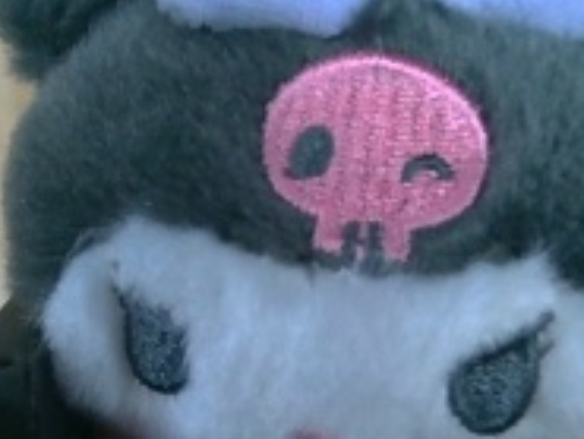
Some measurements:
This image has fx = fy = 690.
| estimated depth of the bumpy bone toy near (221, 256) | bumpy bone toy not visible |
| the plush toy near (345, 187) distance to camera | 5.9 centimetres |
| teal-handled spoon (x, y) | no teal-handled spoon in view |
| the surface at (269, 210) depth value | 6.0 centimetres |
